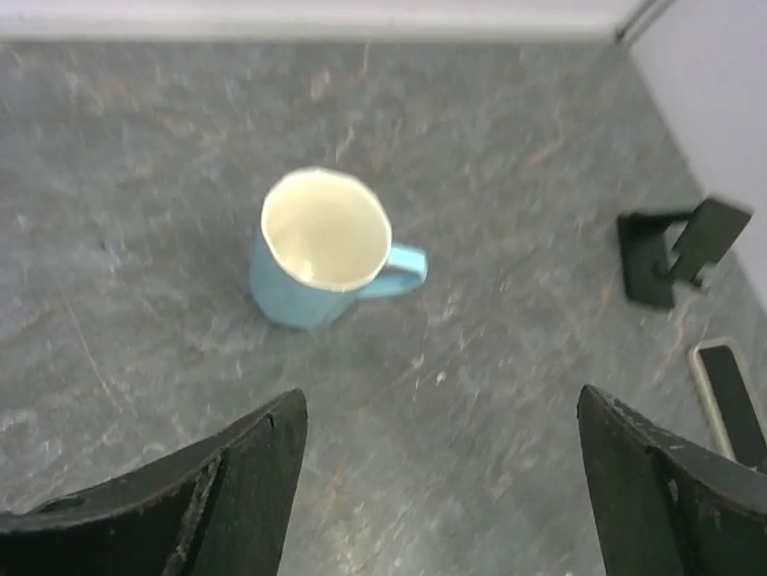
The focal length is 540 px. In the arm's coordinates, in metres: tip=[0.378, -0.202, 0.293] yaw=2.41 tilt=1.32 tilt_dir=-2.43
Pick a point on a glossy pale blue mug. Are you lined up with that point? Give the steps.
Glossy pale blue mug: at (325, 254)
Where the gripper would land if it went straight down: (280, 503)
Error right in the picture ≈ 0.001 m
Error up in the picture ≈ 0.164 m
Picture right, in the arm's axes = (cos(yaw), sin(yaw)) = (cos(2.41), sin(2.41)) = (-0.744, 0.668)
Picture up, in the arm's axes = (-sin(yaw), cos(yaw)) = (-0.668, -0.744)
Move = error right * picture right + error up * picture up = 0.001 * (-0.744, 0.668) + 0.164 * (-0.668, -0.744) = (-0.110, -0.121) m
Target = tip + move = (0.378, -0.202) + (-0.110, -0.121) = (0.268, -0.323) m
Distance to move = sqrt((-0.110)^2 + (-0.121)^2) = 0.164 m
Lined up (within 0.02 m)? 0.164 >= 0.02, so no
